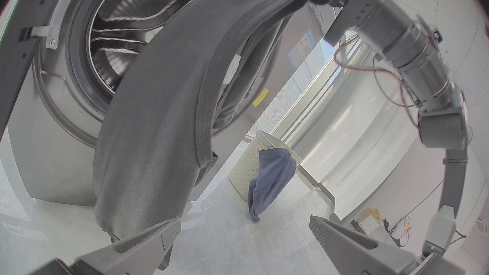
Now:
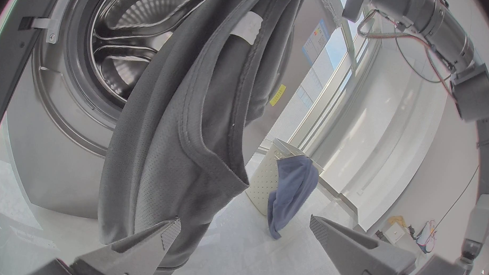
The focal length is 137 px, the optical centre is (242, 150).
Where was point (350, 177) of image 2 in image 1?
[330, 169]
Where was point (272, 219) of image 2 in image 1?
[252, 204]
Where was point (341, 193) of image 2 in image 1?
[320, 182]
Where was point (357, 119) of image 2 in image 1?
[342, 114]
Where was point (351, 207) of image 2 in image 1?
[329, 196]
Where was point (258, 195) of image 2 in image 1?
[241, 182]
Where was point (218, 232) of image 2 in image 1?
[203, 215]
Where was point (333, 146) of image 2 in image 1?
[316, 138]
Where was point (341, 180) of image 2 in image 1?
[321, 170]
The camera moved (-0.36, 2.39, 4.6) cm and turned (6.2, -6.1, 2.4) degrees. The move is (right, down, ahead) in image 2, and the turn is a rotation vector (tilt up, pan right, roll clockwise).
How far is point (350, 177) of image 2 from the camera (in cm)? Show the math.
Match in image 1: (330, 169)
Lens distortion: too large to triangulate
Depth by eye: about 178.3 cm
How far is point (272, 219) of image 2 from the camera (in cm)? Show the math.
Match in image 1: (252, 204)
Lens distortion: too large to triangulate
Depth by eye: about 54.9 cm
